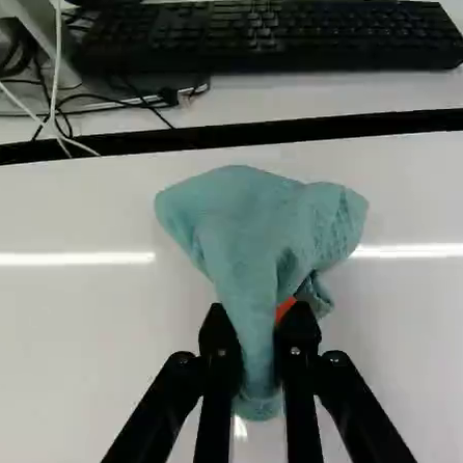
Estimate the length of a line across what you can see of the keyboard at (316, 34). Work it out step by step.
Physical size ≈ 43.1 cm
Opposite edges: (82, 38), (459, 33)
Size in pixels = √((459 - 82)² + (38 - 33)²) = 377 px
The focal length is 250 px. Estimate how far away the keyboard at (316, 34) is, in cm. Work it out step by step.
Depth = focal length · physical size / size in pixels = 250 · 43.1 / 377 = 28.6 cm
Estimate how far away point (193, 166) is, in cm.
26.1
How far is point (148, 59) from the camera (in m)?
0.272
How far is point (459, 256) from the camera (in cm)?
21.4
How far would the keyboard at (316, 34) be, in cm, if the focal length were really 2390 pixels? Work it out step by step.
Depth = focal length · physical size / size in pixels = 2390 · 43.1 / 377 = 273.2 cm
